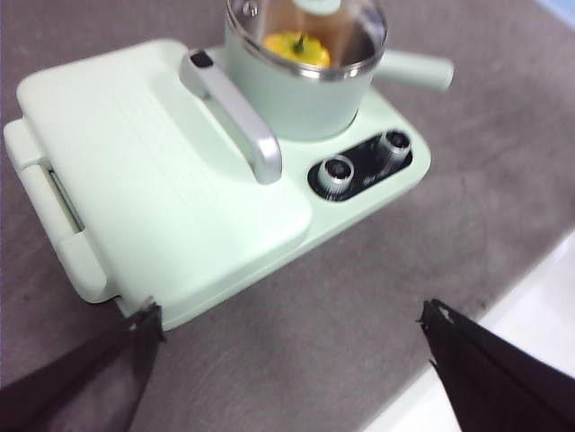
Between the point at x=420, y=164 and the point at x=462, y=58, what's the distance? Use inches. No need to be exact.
13 inches

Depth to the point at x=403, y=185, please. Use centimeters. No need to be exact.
42 centimeters

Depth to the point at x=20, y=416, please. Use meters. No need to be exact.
0.07 meters

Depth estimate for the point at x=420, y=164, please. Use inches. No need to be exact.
17 inches

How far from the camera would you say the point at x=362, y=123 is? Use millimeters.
455 millimeters

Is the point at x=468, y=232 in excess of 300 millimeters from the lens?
yes

